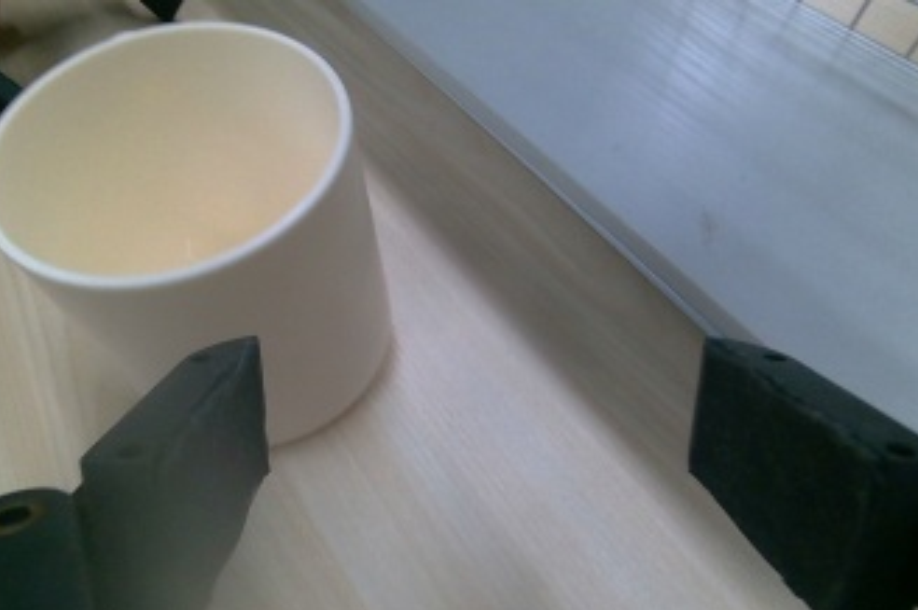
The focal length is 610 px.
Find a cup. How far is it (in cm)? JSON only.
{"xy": [172, 194], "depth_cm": 18.6}
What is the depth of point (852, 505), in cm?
6.8
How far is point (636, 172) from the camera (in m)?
0.222
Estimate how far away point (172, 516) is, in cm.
6.7
